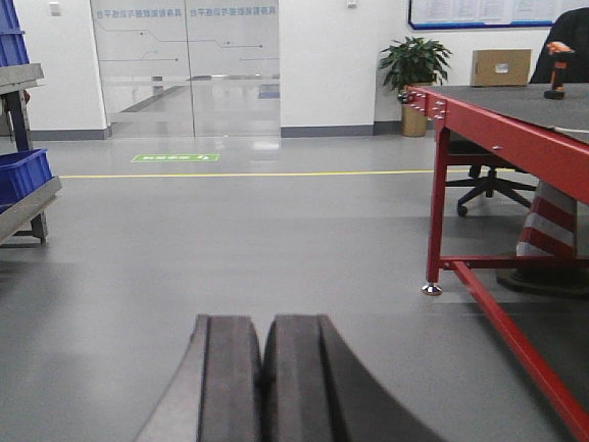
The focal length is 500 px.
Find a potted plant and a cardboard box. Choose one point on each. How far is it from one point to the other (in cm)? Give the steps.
Potted plant: pixel (415, 61), depth ≈ 483.7 cm
Cardboard box: pixel (503, 66), depth ≈ 220.3 cm
Gap in the image plane ≈ 92.4 cm
Depth gap = 483.7 - 220.3 = 263.4 cm
Straight-line distance = √(gap in the image plane² + depth gap²) = √(92.4² + 263.4²) = 279.1 cm
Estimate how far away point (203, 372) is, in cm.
9.5
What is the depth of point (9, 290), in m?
2.18
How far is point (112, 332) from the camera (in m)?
1.85
